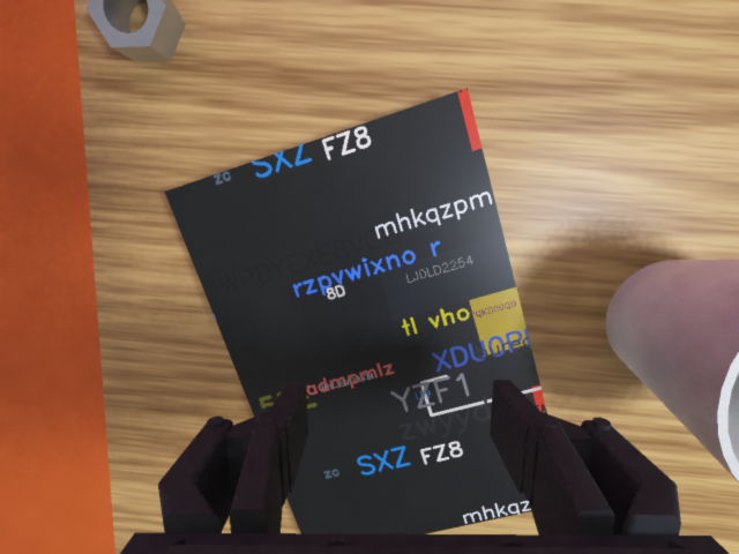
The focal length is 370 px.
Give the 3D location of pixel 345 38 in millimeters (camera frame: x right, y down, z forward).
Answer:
(-11, -116, 177)

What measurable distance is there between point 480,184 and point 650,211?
93 mm

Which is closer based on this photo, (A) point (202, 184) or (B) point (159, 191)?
(A) point (202, 184)

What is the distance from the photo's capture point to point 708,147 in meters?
0.178

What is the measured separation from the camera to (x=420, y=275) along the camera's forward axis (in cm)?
17.9

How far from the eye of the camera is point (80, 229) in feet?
0.666

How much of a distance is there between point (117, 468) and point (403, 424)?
0.186 metres

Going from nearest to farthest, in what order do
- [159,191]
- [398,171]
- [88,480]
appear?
[398,171] < [159,191] < [88,480]

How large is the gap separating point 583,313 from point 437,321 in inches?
3.26

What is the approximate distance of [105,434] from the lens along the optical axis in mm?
228

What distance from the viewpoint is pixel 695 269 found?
0.156 m

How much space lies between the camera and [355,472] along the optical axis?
201 mm

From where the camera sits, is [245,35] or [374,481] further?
[374,481]

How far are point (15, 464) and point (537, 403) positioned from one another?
1.057 ft

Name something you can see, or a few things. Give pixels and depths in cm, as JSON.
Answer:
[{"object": "nut", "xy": [146, 40], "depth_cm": 16.6}, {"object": "book", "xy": [372, 315], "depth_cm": 18.4}]

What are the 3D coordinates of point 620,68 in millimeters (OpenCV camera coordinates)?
(119, -99, 174)

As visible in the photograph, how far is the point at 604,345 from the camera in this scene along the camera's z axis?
0.655 ft

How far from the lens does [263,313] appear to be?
0.187m
